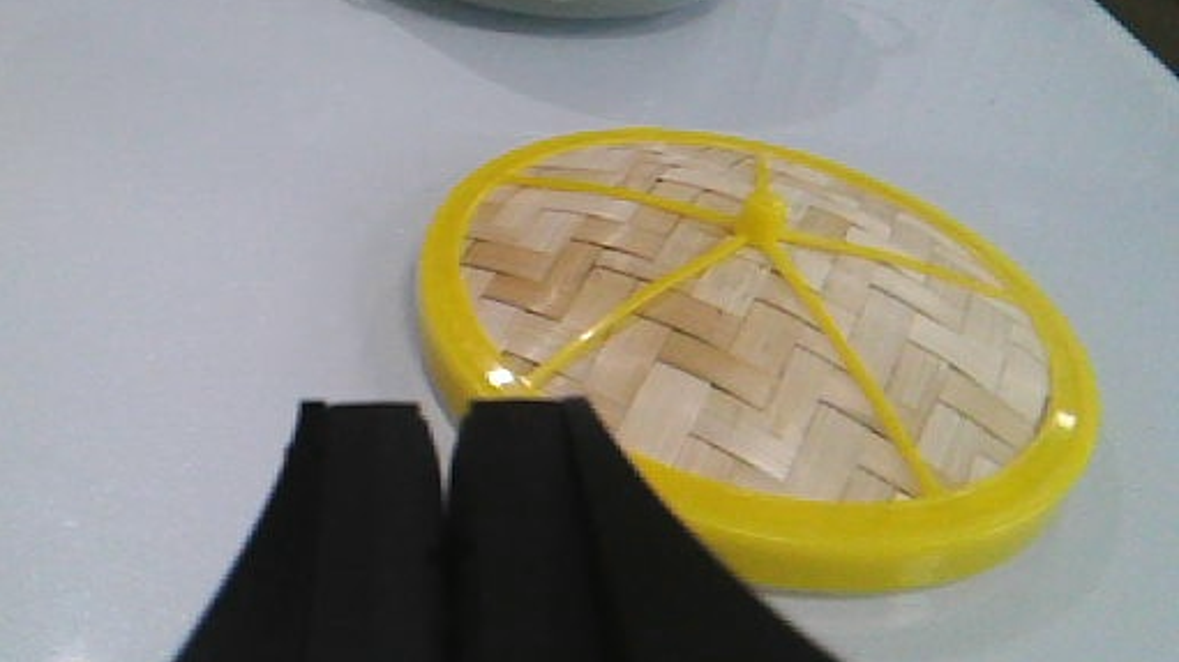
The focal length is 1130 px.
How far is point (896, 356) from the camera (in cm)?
34.4
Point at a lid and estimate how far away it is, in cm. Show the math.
Location: (762, 344)
Edges: (466, 180), (1051, 513)
Apparent size = sqrt((1051 - 466)^2 + (513 - 180)^2) = 673 px
Actual size ≈ 21.4 cm
Distance from the camera = focal length * actual size / apparent size = 1130 * 21.4 / 673 = 35.9 cm
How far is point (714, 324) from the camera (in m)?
0.345
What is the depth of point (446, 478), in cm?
32.2
